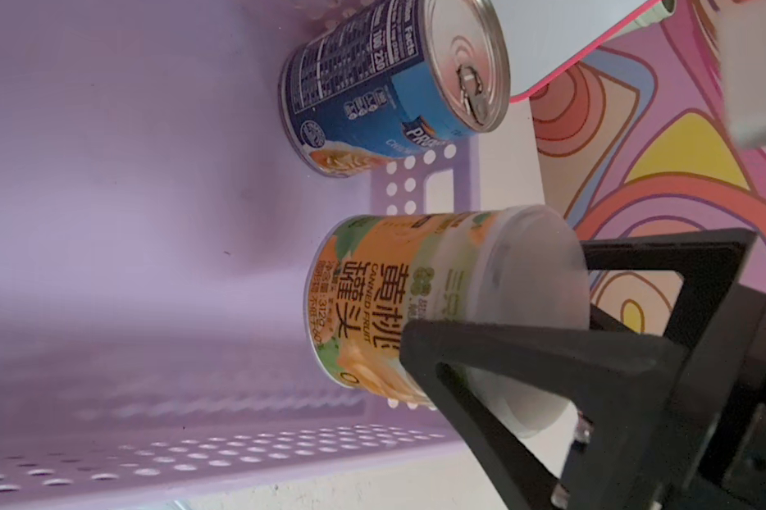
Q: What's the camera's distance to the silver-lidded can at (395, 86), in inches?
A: It's about 11.3 in away.
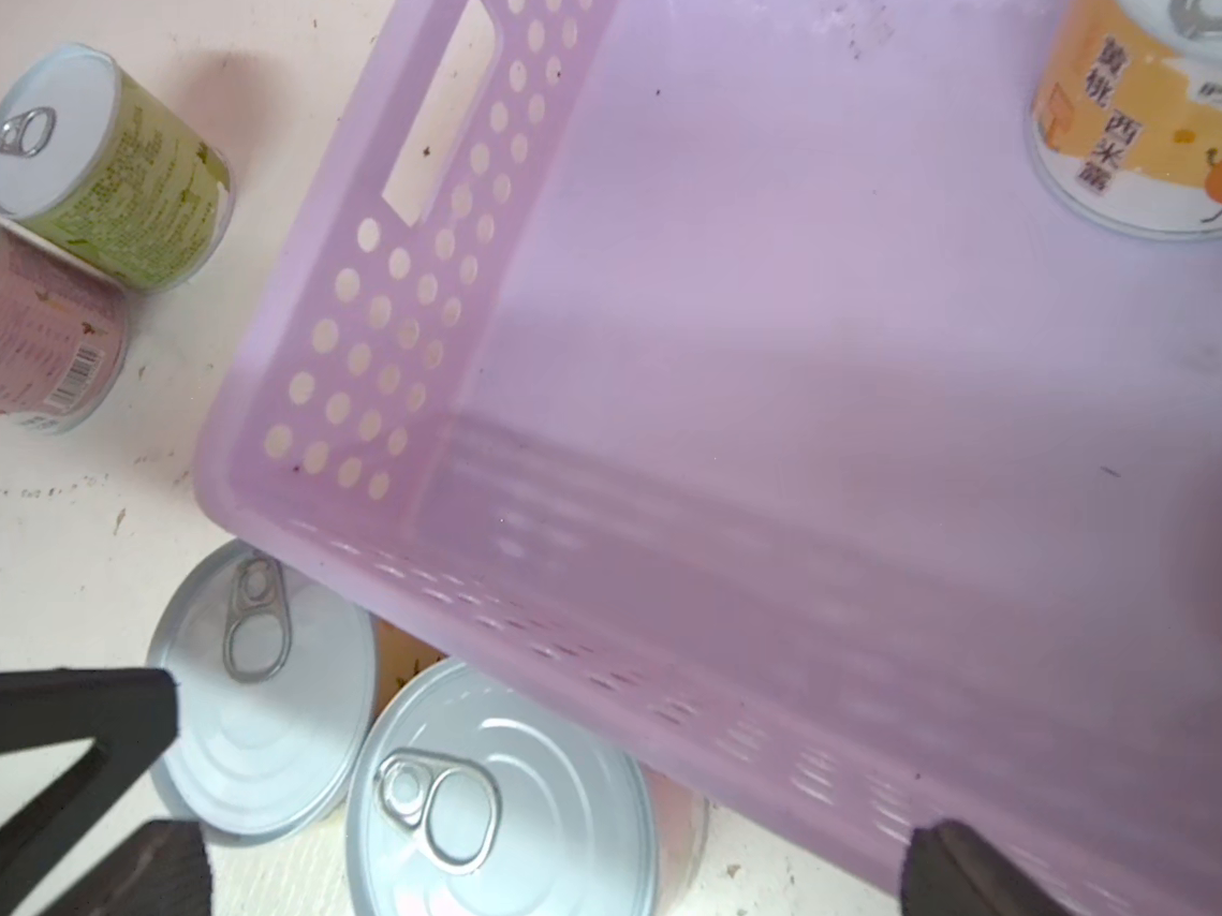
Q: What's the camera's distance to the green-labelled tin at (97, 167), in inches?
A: It's about 11.1 in away.
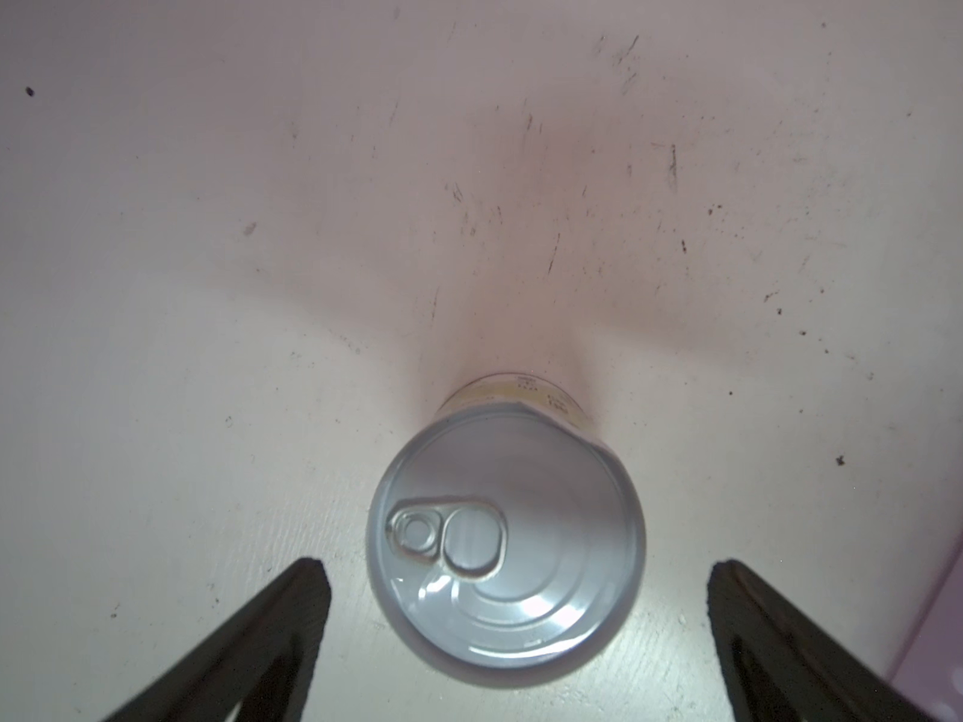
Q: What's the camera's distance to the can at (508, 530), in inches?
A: It's about 4.3 in away.
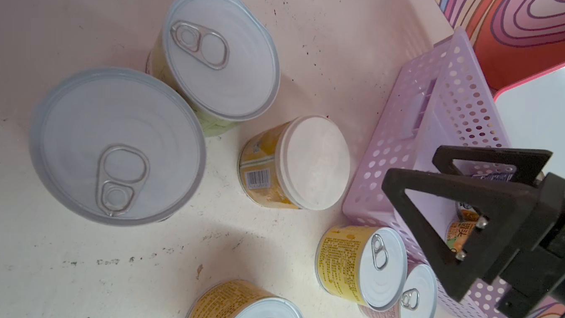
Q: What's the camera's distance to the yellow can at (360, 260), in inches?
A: It's about 9.8 in away.
